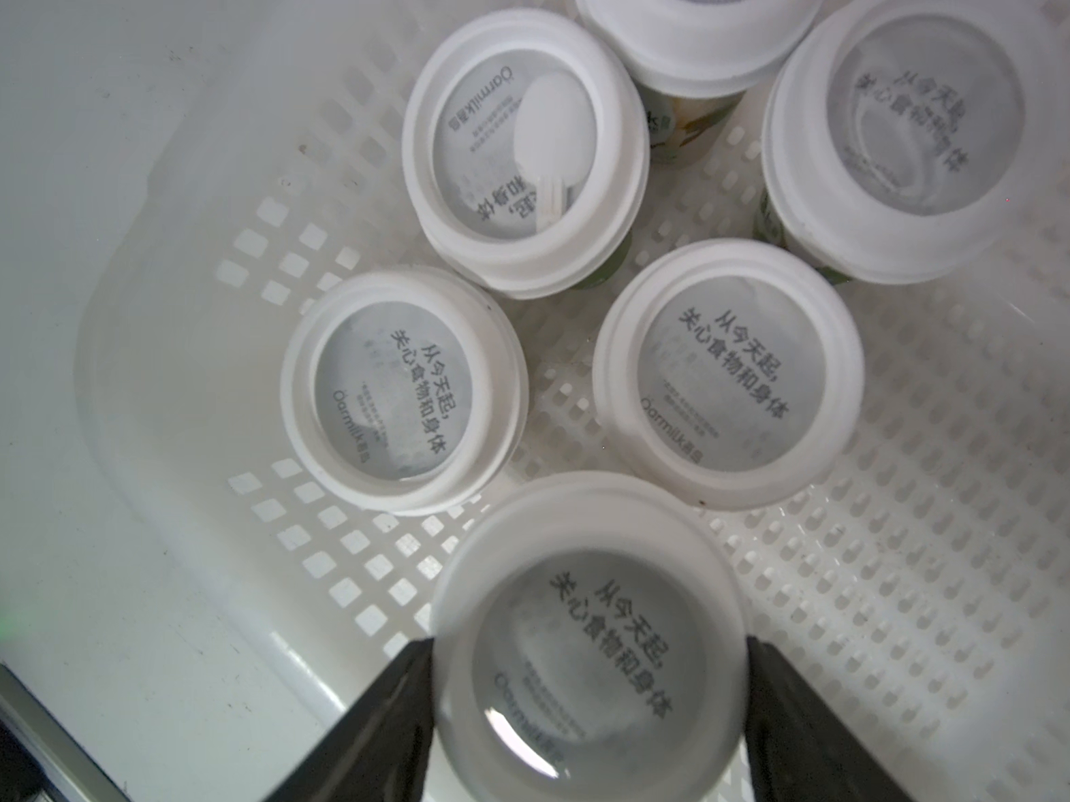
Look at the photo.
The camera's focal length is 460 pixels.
Is there more horizontal room between the white perforated basket at (x=987, y=580) and the left edge of the photo than between it and the right edge? Return JSON.
Answer:
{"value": "yes"}
If this photo were printed on thin paper and viewed from the front, which side would the white perforated basket at (x=987, y=580) be on, right or left? Return JSON.
Answer:
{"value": "right"}
